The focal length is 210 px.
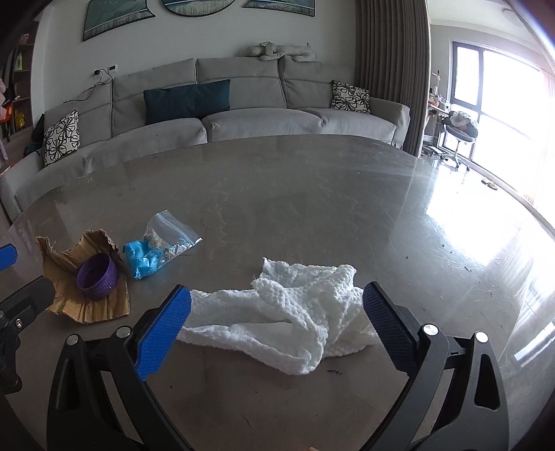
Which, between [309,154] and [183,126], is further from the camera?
[183,126]

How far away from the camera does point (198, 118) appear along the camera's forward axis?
1.30 metres

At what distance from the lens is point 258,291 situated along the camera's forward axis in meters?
0.13

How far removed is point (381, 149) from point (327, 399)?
64.0 centimetres

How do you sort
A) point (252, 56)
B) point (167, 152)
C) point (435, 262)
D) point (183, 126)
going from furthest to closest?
point (252, 56) > point (183, 126) > point (167, 152) > point (435, 262)

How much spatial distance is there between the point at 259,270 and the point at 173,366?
0.364ft

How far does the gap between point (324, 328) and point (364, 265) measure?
0.10 metres

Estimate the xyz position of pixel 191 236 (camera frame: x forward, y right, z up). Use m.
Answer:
(0.210, -0.089, -0.008)

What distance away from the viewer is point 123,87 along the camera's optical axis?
1.08 metres

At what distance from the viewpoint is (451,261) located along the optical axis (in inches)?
7.47

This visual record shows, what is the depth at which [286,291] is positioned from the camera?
5.32 inches

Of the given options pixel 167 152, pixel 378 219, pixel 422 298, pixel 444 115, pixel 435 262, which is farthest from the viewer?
pixel 444 115

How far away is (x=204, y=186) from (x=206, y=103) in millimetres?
1311

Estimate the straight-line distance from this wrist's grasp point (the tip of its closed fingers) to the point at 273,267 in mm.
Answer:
60

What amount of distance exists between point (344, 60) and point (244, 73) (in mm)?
1260

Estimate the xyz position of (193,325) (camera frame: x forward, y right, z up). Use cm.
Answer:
(12.9, -5.8, -6.7)

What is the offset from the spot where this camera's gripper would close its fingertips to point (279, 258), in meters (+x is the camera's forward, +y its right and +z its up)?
(0.071, 0.001, 0.008)

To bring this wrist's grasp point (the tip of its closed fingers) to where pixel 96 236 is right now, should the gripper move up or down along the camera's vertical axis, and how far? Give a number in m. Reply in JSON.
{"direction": "up", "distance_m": 0.028}

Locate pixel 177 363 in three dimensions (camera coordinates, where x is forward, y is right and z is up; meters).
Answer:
(0.114, -0.069, -0.093)

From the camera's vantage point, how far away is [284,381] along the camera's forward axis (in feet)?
0.36

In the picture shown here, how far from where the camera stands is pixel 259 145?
514 millimetres

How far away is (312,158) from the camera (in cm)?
43.5

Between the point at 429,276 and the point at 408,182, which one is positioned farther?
the point at 408,182

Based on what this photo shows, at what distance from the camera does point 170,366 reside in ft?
0.36

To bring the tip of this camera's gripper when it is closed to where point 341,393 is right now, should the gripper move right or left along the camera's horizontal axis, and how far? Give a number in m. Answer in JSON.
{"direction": "right", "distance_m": 0.040}

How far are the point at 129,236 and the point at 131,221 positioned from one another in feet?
0.12

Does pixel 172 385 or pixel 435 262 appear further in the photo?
pixel 435 262
